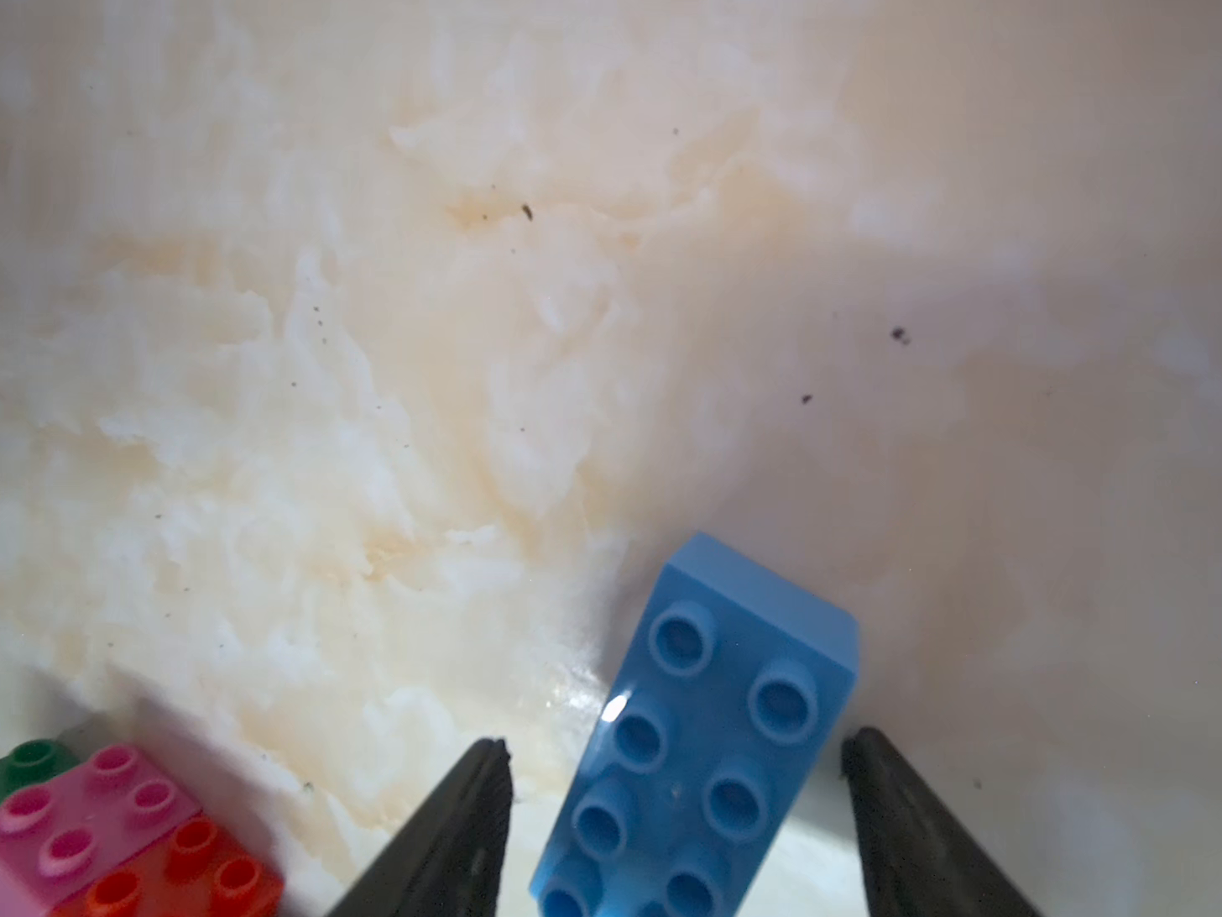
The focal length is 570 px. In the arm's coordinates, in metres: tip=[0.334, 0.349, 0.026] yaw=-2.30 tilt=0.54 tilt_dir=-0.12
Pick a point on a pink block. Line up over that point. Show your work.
Pink block: pixel (91, 841)
Going straight down, the gripper lands at: (684, 774)
Offset right in the picture ≈ -0.144 m
Offset up in the picture ≈ -0.037 m
Picture right, in the arm's axes = (cos(yaw), sin(yaw)) = (cos(-2.30), sin(-2.30)) = (-0.666, -0.746)
Picture up, in the arm's axes = (-sin(yaw), cos(yaw)) = (0.746, -0.666)
Move = offset right · picture right + offset up · picture up = -0.144 · (-0.666, -0.746) + (-0.037) · (0.746, -0.666) = (0.068, 0.132) m
Target = tip + move = (0.334, 0.349) + (0.068, 0.132) = (0.402, 0.481) m
Length of the move = √(0.068² + 0.132²) = 0.148 m
Lined up to begin with (within 0.02 m)? 0.148 ≥ 0.02, so no
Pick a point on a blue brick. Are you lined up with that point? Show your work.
Blue brick: pixel (695, 766)
Going straight down, the gripper lands at: (684, 774)
Offset right in the picture ≈ 0.005 m
Offset up in the picture ≈ 0.007 m
Picture right, in the arm's axes = (cos(yaw), sin(yaw)) = (cos(-2.30), sin(-2.30)) = (-0.666, -0.746)
Picture up, in the arm's axes = (-sin(yaw), cos(yaw)) = (0.746, -0.666)
Move = offset right · picture right + offset up · picture up = 0.005 · (-0.666, -0.746) + 0.007 · (0.746, -0.666) = (0.002, -0.008) m
Target = tip + move = (0.334, 0.349) + (0.002, -0.008) = (0.336, 0.341) m
Length of the move = √(0.002² + (-0.008)²) = 0.008 m
Lined up (within 0.02 m)? 0.008 < 0.02, so yes
